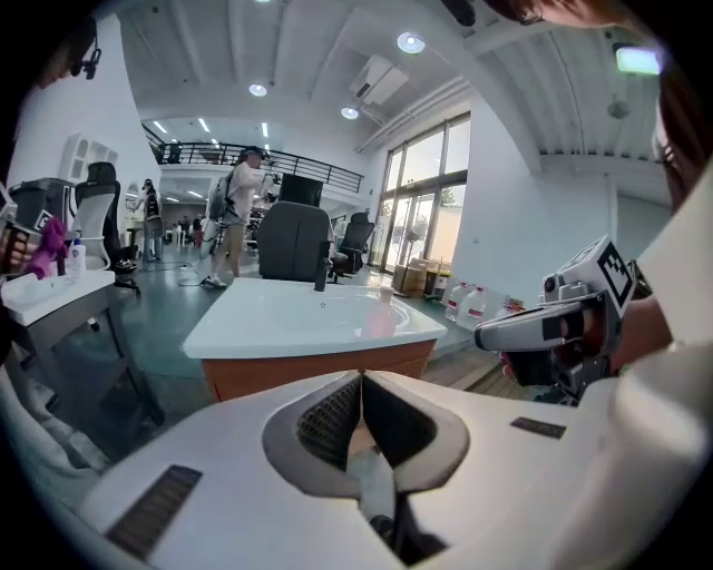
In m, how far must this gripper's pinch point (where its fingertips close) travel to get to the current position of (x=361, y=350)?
0.26

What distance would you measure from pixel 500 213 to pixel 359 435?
126.60 inches

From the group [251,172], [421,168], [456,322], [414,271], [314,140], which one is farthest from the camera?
[314,140]

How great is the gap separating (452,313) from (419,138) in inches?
203.96

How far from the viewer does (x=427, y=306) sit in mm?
2522

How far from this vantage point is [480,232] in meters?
2.35

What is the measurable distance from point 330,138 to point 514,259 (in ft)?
22.80

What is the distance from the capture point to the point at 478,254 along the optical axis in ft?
7.85

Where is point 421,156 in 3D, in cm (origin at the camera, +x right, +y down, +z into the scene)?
(179.8, -371.7, 389.2)

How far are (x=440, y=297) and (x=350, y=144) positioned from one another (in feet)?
21.67

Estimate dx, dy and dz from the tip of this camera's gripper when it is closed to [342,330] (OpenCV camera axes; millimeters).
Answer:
(-43, 43, 262)

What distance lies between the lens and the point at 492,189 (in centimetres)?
209.5

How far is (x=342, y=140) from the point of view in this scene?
17.307 ft

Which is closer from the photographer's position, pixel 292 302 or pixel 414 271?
pixel 292 302

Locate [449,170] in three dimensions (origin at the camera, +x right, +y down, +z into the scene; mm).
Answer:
(2096, -2680, 3130)

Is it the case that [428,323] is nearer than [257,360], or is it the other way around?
[257,360]

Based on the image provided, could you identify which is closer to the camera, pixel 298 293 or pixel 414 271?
pixel 298 293

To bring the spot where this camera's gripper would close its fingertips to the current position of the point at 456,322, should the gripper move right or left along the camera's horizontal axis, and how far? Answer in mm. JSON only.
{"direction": "right", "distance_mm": 1259}

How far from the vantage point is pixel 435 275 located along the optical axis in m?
2.88

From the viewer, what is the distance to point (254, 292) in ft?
1.58

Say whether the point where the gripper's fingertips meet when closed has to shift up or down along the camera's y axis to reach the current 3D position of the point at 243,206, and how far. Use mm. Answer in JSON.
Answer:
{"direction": "up", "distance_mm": 875}

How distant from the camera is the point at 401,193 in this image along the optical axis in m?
4.55

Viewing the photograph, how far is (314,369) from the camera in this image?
319mm

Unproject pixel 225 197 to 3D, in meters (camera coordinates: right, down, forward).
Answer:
(-1.342, -0.913, 1.327)

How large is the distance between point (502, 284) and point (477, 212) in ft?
4.24

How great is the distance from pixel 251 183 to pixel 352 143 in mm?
6297

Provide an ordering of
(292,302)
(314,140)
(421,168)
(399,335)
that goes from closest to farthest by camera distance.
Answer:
1. (399,335)
2. (292,302)
3. (421,168)
4. (314,140)
